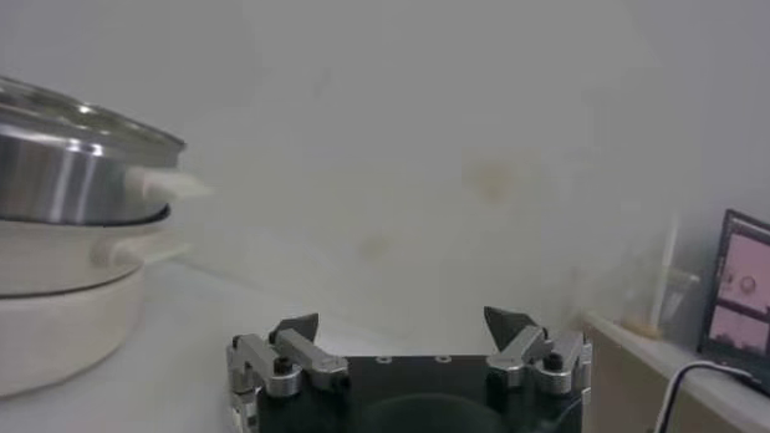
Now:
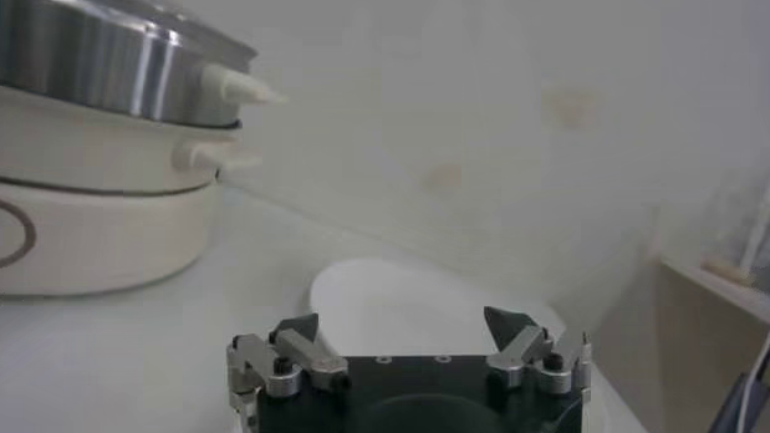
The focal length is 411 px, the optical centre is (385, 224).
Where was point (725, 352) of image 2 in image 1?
[645, 403]
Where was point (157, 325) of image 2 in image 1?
[66, 425]
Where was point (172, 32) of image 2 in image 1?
[95, 145]
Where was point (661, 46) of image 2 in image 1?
[566, 128]
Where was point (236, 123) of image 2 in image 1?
[164, 211]
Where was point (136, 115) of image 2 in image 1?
[55, 222]
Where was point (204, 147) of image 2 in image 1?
[127, 242]
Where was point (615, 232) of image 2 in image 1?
[540, 293]
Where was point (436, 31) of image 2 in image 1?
[367, 113]
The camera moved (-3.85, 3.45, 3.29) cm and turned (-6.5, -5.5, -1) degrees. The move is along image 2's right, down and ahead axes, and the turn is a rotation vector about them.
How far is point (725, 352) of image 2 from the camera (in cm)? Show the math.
Match in image 1: (645, 403)
Lens distortion: small
With the camera's turn undone = (645, 403) rotated by (6.5, 5.5, 1) degrees = (688, 365)
Disparity in x = 688 − 725 = -37 px
Pixels from centre = 688 − 385 = 303 px
Depth = (focal length × move right − pixels from centre × move ahead) ÷ disparity = (411 × (-3.85) − 303 × 3.29) ÷ (-37) = (-1582.35 − 996.87) ÷ (-37) = -2579.22 ÷ (-37) = 69.7 cm
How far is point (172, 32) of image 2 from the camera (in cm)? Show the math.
Match in image 1: (95, 145)
Lens distortion: small
With the camera's turn undone = (95, 145) rotated by (6.5, 5.5, 1) degrees = (145, 97)
Disparity in y = 97 − 32 = 65 px
Pixels from centre = 97 − 224 = -127 px
Depth = (focal length × move down − pixels from centre × move ahead) ÷ disparity = (411 × 3.45 − (-127) × 3.29) ÷ 65 = (1417.95 − (-417.83)) ÷ 65 = 1835.78 ÷ 65 = 28.2 cm
